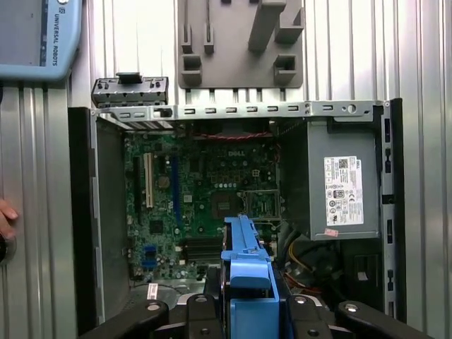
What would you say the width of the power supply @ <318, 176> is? 80 mm
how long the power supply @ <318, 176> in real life 122 mm
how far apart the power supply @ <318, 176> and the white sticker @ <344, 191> 34 mm
